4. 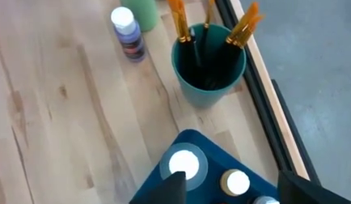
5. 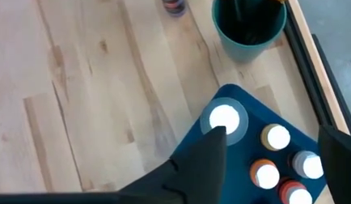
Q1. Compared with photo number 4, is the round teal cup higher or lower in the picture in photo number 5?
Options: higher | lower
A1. higher

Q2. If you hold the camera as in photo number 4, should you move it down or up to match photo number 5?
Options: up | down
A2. down

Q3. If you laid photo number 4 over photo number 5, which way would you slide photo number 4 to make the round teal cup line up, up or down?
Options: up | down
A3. up

